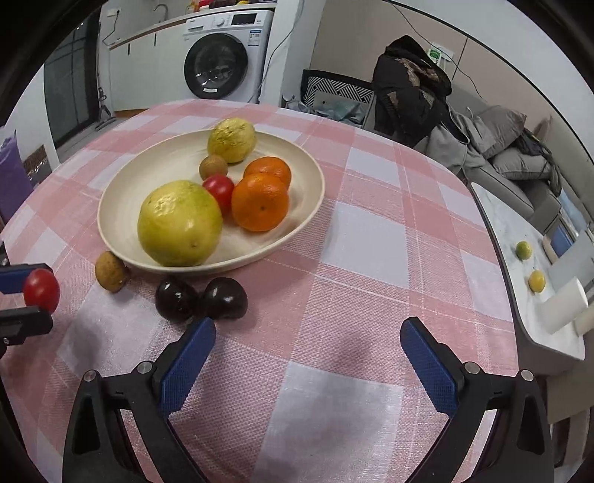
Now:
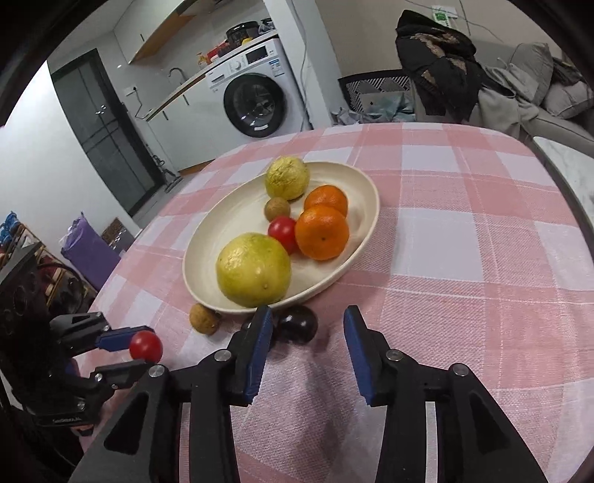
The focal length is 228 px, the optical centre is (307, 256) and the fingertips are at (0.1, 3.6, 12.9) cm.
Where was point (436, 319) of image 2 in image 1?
[362, 314]
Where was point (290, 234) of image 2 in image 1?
[227, 196]
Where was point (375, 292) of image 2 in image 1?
[303, 276]
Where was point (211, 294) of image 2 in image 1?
[122, 243]
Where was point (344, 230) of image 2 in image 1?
[285, 205]
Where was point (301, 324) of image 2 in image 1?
[225, 299]
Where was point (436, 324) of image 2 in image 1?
[362, 319]
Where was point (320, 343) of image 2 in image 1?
[241, 320]
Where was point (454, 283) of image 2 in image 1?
[381, 284]
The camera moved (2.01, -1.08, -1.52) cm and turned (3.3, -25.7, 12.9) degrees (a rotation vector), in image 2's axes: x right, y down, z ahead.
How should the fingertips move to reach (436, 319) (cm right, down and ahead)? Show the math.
In image 1: (362, 314)
Lens distortion: too large to triangulate
Depth by eye ~ 12.8 cm
Right of the camera ~ 8.4 cm
Down from the camera ~ 4.1 cm
From the fingertips = (right, down, depth) - fingertips = (8.4, 4.1, 12.8) - (0.1, 3.6, 12.9) = (8.3, 0.5, -0.1) cm
Between the fingers? no
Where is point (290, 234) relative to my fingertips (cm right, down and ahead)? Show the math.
In image 1: (227, 196)
Lens distortion: too large to triangulate
Depth by eye ~ 18.3 cm
Right of the camera = (x - centre x) * depth / focal length = (290 - 307) * 18.3 / 228 = -1.4 cm
Down from the camera = (y - centre y) * depth / focal length = (234 - 256) * 18.3 / 228 = -1.8 cm
From the fingertips = (right, down, depth) - fingertips = (-1.4, -1.8, 18.3) - (0.1, 3.6, 12.9) = (-1.5, -5.4, 5.4) cm
Between the fingers? no
